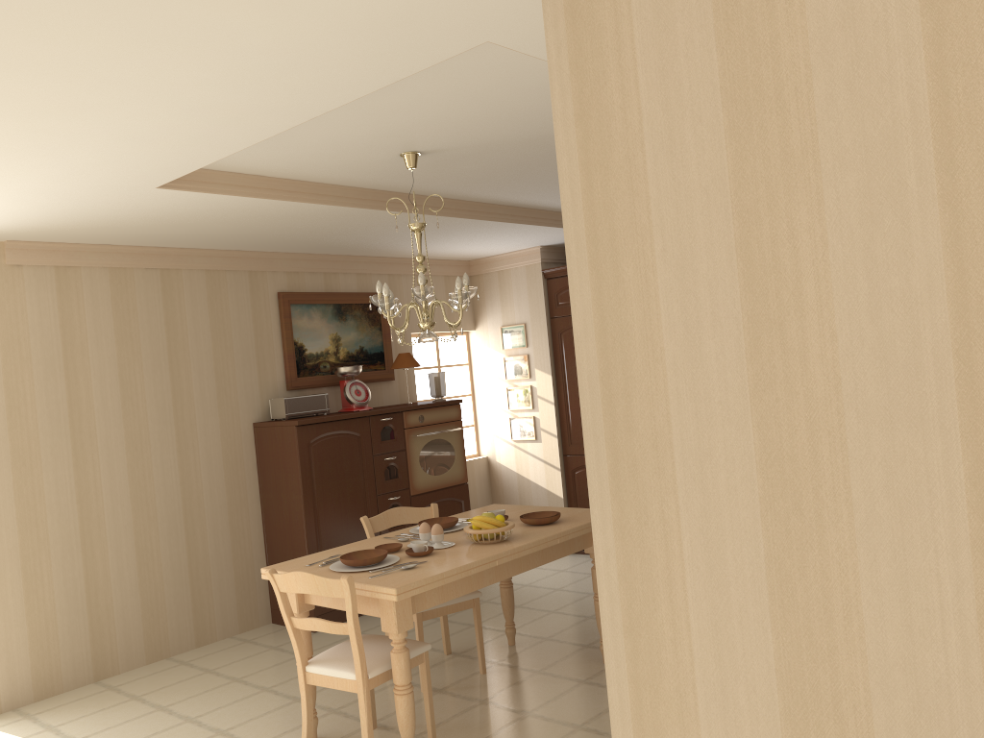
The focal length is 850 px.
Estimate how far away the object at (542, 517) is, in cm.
420.6
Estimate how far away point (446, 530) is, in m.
4.30
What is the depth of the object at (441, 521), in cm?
430.5
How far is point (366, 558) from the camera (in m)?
3.63
